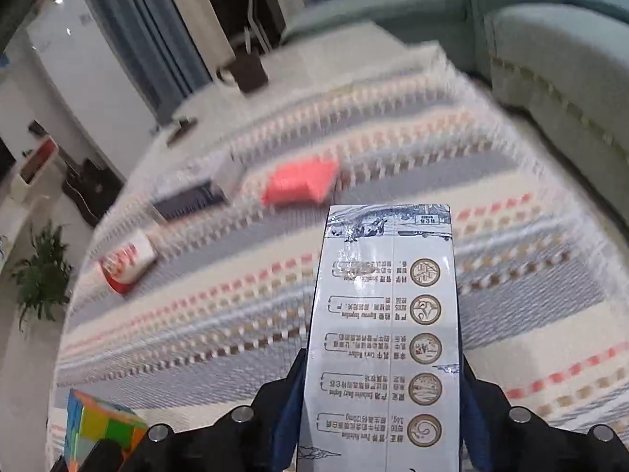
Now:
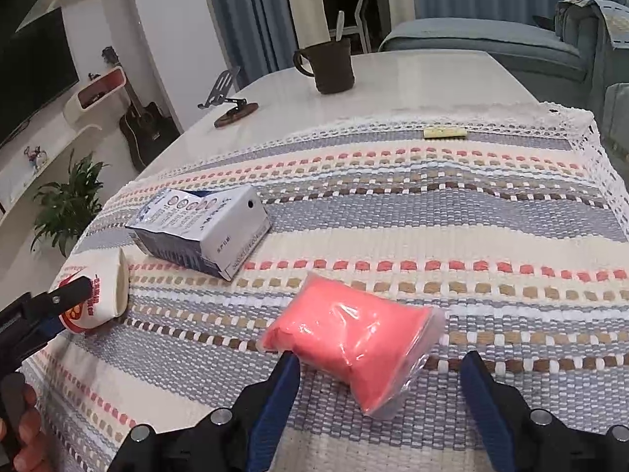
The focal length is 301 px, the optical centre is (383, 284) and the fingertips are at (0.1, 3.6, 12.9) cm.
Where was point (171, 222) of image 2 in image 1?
[183, 184]
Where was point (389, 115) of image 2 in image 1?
[300, 91]
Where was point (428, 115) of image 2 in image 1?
[327, 82]
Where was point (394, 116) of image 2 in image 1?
[303, 91]
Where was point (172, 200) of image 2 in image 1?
[174, 179]
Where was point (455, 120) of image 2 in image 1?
[345, 79]
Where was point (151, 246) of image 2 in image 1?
[168, 210]
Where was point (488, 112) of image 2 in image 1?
[365, 67]
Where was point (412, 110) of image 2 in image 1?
[315, 83]
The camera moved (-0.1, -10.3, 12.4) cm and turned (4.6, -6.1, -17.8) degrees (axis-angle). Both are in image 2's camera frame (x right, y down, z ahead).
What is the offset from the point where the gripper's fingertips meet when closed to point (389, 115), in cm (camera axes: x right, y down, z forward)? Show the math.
Same point in image 1: (300, 91)
Lens distortion: too large to triangulate
Depth by eye ≈ 28.0 cm
Right of the camera ≈ 0.7 cm
Down from the camera ≈ -17.7 cm
From the fingertips = (right, down, depth) - fingertips = (0.7, -17.7, 28.0) - (0.1, 3.6, 12.9) = (0.6, -21.3, 15.1) cm
Would closing now pinch that exact spot? no
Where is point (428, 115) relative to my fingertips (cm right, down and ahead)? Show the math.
Same point in image 1: (327, 82)
Lens distortion: too large to triangulate
Depth by eye ≈ 26.9 cm
Right of the camera ≈ 4.6 cm
Down from the camera ≈ -17.2 cm
From the fingertips = (right, down, depth) - fingertips = (4.6, -17.2, 26.9) - (0.1, 3.6, 12.9) = (4.5, -20.8, 14.0) cm
Would closing now pinch that exact spot? no
